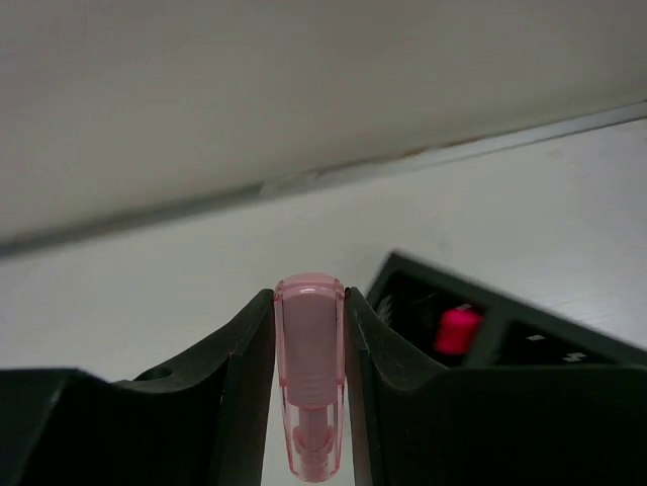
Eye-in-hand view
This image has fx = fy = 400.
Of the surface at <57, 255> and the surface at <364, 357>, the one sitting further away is the surface at <57, 255>.
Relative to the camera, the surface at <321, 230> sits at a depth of 52.2 cm.
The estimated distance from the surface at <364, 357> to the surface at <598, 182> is 48.0 cm.
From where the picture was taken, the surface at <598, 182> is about 44.5 cm away.
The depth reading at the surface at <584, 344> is 25.9 cm.
